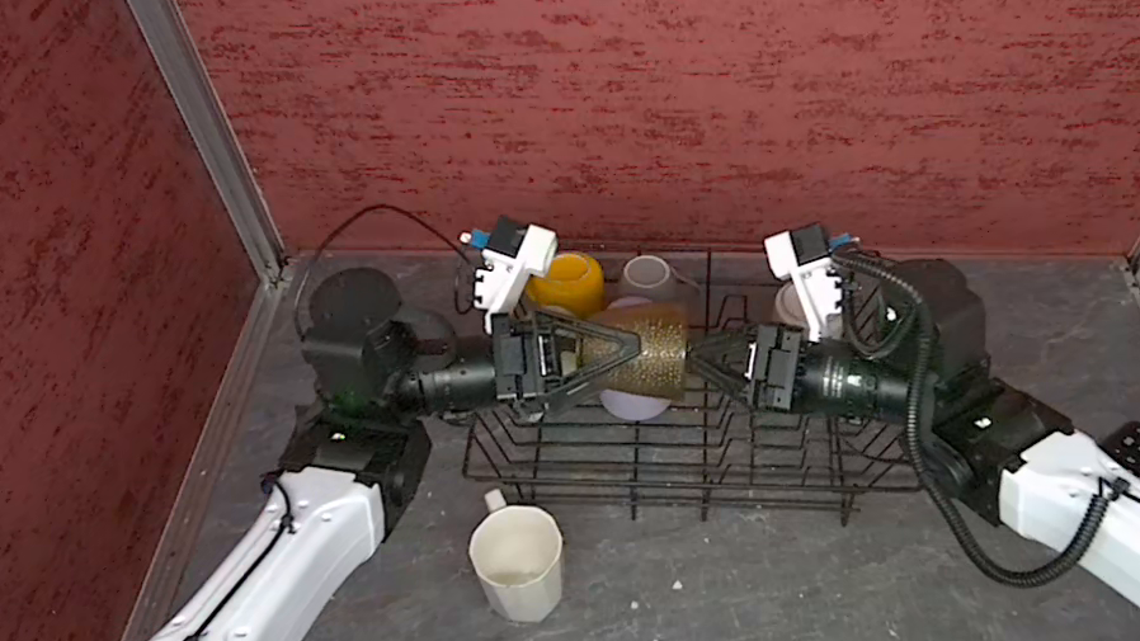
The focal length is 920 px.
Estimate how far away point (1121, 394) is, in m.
1.103
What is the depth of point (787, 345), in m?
0.669
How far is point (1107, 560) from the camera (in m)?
0.535
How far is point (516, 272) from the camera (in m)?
0.681
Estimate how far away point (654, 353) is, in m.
0.657
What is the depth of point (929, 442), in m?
0.616
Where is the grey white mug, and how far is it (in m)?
(650, 272), 1.051 m
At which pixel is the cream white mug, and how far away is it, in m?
(516, 551), 0.902 m
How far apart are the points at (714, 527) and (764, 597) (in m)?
0.093
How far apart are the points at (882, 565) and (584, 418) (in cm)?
36.5
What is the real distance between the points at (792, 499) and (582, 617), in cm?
26.0
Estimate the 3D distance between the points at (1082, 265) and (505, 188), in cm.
77.8
